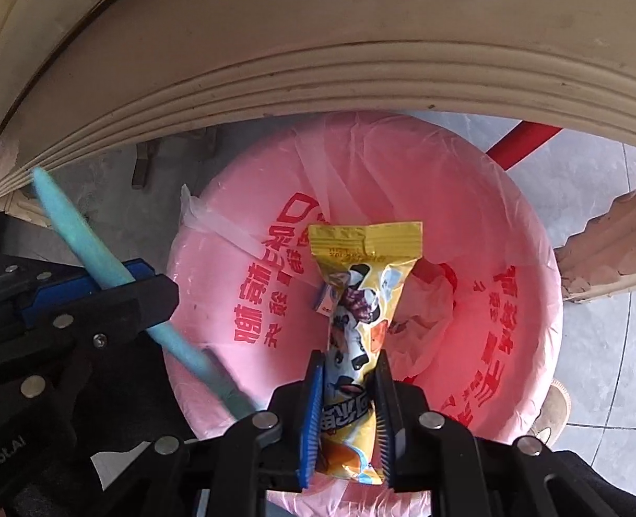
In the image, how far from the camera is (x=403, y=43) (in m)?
0.069

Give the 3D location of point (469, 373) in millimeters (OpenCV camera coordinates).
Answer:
(130, 98, 242)

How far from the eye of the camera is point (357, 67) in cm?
8.3

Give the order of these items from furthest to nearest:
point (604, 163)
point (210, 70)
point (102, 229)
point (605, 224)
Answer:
point (102, 229) → point (604, 163) → point (605, 224) → point (210, 70)

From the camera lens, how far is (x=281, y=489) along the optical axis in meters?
0.063

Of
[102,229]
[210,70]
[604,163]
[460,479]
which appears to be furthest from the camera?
[102,229]

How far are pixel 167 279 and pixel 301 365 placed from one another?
266 mm

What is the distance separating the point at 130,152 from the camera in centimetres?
77.9

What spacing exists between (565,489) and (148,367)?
1.103 ft

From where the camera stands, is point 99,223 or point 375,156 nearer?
point 375,156

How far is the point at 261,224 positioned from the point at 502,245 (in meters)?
0.193

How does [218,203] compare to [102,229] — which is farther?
[102,229]

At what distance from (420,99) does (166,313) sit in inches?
4.64

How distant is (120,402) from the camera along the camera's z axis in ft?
0.771

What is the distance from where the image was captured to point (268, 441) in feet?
0.235

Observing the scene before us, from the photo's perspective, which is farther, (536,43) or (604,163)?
(604,163)

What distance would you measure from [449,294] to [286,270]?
18.7 centimetres

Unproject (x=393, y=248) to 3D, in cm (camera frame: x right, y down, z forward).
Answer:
(2.6, -0.4, 10.8)

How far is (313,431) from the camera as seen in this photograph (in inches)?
3.27

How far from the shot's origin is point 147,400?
0.266m

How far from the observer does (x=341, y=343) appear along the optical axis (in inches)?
4.14

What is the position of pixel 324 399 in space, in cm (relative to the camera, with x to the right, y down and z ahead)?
(0.1, 5.0, 10.6)

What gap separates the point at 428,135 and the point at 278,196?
0.444 ft
